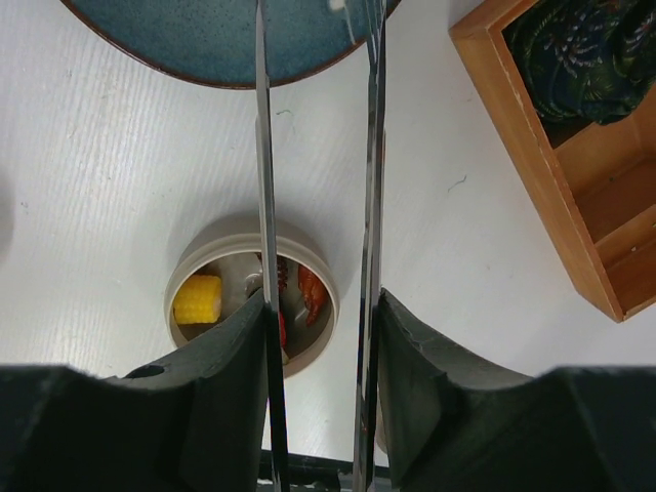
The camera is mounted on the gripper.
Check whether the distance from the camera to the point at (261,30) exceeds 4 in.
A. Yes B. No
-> A
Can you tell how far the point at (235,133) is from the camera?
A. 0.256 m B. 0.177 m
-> A
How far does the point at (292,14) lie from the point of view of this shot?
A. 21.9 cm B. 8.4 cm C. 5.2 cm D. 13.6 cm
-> A
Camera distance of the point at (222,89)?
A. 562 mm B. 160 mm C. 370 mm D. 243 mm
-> D
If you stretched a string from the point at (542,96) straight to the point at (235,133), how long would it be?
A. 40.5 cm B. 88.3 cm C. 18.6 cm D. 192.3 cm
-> C
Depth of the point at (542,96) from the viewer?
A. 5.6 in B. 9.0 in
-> B
